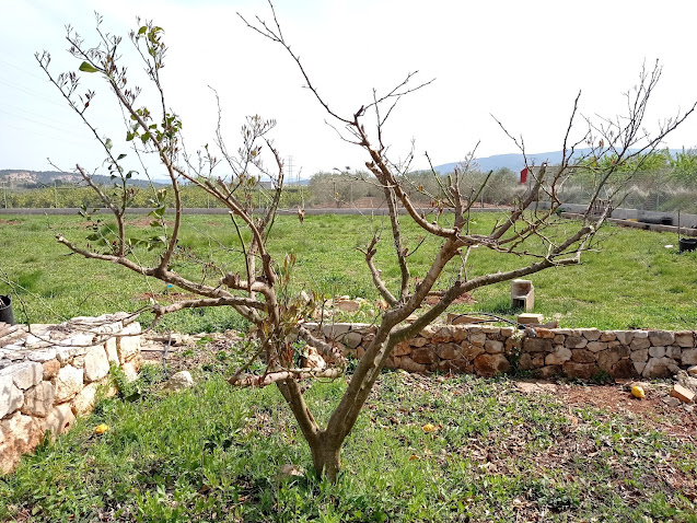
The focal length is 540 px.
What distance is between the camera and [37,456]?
362 cm

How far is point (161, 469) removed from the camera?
3558 millimetres

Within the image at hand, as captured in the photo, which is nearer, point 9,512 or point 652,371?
point 9,512

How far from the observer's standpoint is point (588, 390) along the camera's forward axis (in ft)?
18.1

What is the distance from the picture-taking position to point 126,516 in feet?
10.4

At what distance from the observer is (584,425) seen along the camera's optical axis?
454 centimetres

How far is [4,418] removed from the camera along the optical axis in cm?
352

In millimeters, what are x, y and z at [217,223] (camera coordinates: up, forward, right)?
(1447, 20781, -5035)

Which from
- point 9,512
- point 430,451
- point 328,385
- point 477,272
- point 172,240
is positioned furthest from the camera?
point 477,272

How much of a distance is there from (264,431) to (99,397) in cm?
152

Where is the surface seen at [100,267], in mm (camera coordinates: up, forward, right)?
(-132, 11890, -5448)

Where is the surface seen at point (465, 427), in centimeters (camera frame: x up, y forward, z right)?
(-135, 442, 95)

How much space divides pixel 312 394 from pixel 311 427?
1486 millimetres

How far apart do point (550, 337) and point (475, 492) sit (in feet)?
9.55

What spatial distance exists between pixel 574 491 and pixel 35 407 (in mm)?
3707

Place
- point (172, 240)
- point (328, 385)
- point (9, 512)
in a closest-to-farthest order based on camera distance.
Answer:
point (172, 240) → point (9, 512) → point (328, 385)

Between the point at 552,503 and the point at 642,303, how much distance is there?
243 inches

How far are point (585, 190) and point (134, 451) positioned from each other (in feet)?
83.3

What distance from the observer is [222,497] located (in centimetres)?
325

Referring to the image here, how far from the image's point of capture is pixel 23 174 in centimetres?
4443

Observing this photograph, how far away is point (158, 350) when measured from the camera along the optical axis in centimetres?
602

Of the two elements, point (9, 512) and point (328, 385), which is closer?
point (9, 512)
